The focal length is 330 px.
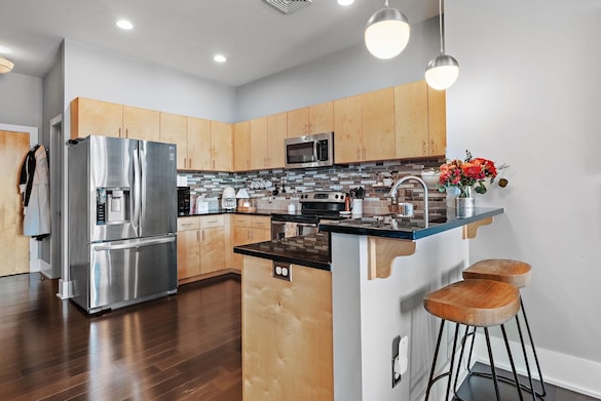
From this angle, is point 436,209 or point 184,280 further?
point 184,280

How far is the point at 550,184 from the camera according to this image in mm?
2135

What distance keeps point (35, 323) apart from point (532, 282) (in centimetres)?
410

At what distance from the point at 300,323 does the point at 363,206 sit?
8.97 ft

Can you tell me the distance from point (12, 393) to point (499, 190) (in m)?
3.37

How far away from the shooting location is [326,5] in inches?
124

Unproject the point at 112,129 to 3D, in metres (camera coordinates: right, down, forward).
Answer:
(-2.20, -0.83, 3.87)

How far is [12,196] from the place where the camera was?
4867 millimetres

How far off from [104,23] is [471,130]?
3.71 m

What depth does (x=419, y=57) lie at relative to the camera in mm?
3587

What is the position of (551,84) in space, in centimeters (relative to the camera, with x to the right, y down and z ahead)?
(161, -75, 213)

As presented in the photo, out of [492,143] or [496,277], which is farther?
[492,143]

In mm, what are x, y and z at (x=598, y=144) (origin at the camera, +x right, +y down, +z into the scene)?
(1772, -336, 1968)

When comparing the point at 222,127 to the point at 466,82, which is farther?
the point at 222,127

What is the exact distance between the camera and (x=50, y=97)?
4.57 m

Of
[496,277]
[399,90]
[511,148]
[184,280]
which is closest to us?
[496,277]

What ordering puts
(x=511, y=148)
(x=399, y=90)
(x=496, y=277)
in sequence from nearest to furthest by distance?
1. (x=496, y=277)
2. (x=511, y=148)
3. (x=399, y=90)

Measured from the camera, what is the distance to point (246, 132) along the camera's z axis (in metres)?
4.99

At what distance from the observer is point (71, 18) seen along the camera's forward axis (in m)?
3.39

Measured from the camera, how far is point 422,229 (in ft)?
3.95

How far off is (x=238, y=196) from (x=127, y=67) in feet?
7.55

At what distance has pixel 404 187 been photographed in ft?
12.1

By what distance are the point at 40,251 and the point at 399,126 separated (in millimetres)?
5499
